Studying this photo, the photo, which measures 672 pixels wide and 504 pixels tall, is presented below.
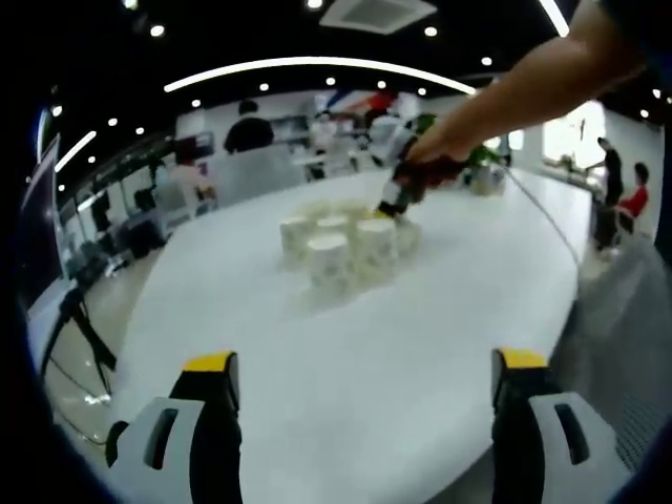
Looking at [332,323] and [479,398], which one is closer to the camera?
[479,398]

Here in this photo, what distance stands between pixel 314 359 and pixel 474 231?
42.5 centimetres

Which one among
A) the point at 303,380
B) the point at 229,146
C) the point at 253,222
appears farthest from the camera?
the point at 229,146

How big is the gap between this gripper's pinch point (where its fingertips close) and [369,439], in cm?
10.0

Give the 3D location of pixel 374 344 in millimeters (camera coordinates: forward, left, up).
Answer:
(232, -17, -94)

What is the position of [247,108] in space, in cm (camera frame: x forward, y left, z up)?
(172.6, 116.2, 155.7)

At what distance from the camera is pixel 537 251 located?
356 mm

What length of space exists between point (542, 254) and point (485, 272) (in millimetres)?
173

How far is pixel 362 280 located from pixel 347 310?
0.058 m

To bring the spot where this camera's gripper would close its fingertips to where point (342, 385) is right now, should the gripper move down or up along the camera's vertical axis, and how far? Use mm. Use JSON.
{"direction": "down", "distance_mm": 71}

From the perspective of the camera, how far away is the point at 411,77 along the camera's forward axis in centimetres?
470.7

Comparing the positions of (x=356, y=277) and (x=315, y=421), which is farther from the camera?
(x=356, y=277)

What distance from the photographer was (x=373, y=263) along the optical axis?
306 mm

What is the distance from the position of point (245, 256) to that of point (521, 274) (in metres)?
0.542

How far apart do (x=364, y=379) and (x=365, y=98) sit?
19.964 feet

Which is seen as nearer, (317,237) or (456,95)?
(317,237)

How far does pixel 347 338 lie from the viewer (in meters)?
0.242

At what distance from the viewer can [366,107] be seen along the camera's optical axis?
473.7 centimetres

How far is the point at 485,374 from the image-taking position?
175 millimetres

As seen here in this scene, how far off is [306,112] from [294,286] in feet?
17.191

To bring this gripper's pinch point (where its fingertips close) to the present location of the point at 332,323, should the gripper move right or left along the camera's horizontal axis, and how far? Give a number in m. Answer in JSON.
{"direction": "left", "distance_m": 0.030}

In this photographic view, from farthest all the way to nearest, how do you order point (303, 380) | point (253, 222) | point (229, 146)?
point (229, 146), point (253, 222), point (303, 380)

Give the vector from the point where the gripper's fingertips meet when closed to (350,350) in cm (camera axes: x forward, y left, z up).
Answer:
(10.3, 0.7, -4.8)

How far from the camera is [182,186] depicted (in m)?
1.481

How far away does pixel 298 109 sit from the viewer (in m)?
4.111

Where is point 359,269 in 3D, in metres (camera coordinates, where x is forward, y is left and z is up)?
(0.317, -0.001, -0.015)

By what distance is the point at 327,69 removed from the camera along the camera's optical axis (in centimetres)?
385.9
